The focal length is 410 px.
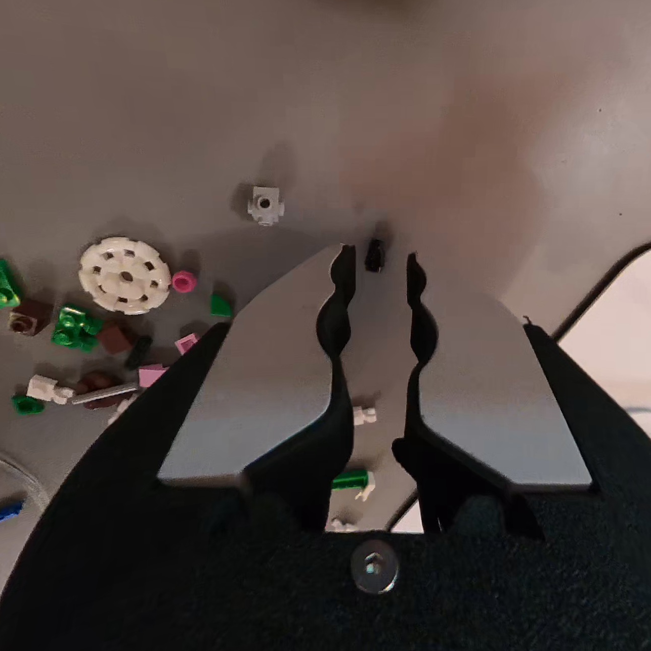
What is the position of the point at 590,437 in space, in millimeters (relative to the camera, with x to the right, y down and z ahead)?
(45, 19, 66)

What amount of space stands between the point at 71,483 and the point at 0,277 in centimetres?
11.3

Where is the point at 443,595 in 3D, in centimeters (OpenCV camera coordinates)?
(1.4, 3.1, 4.9)

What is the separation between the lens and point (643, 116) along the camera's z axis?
12.7 cm

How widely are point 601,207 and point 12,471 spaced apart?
26.4cm

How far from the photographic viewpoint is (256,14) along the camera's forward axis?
0.12 m

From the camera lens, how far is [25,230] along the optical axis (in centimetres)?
14.6

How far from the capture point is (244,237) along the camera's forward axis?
0.488 feet

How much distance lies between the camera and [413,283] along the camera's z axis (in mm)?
114

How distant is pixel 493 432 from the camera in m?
0.07

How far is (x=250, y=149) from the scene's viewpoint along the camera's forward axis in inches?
5.26

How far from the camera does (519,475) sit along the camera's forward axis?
0.06m

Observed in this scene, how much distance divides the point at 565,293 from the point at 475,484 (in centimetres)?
13.1

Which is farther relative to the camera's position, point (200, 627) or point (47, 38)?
point (47, 38)

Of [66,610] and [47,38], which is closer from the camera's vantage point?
[66,610]

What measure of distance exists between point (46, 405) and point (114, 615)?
6.10 inches

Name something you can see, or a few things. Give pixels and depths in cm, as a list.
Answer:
- pink stud (184,281): 15.5 cm
- white round plate (125,280): 15.4 cm
